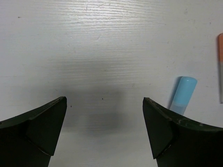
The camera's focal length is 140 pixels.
lens-to-blue pen at (x=184, y=94) distance ... 20 cm
end effector lateral offset to the orange cap at (x=220, y=48) ... 17 cm to the right
the orange cap at (x=220, y=48) depth (from camera) ... 20 cm
end effector lateral offset to the blue pen at (x=184, y=94) ... 12 cm to the right
